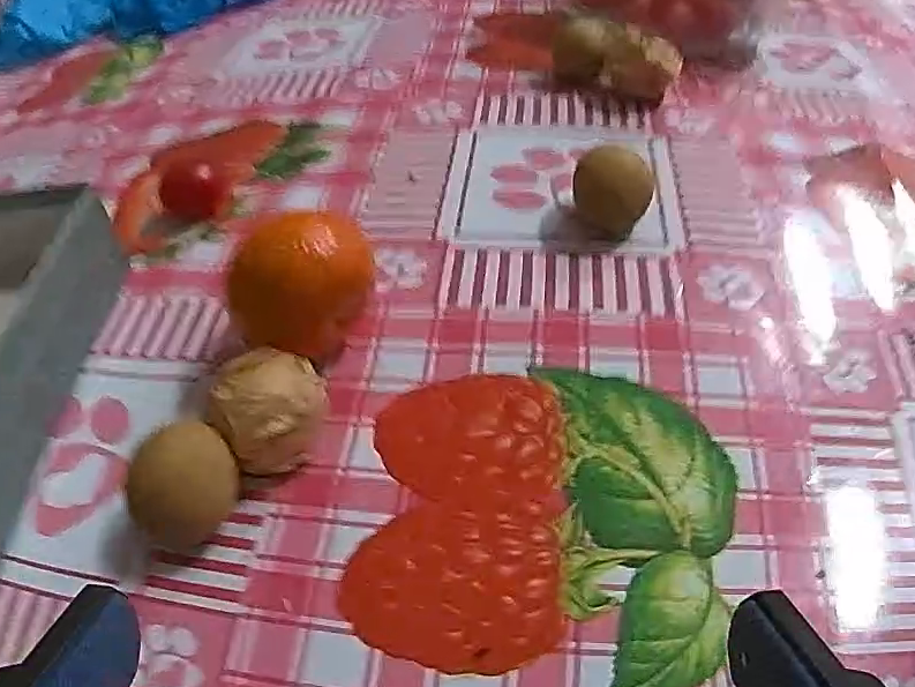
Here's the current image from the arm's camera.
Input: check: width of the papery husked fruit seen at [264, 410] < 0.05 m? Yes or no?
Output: Yes
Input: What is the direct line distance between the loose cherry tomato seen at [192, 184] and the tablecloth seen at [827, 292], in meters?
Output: 0.206 m
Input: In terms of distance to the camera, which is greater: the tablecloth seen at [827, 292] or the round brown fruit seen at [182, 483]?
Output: The tablecloth
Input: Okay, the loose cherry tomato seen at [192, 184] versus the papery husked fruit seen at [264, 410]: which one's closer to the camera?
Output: The papery husked fruit
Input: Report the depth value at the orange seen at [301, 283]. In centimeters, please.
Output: 16.2 cm
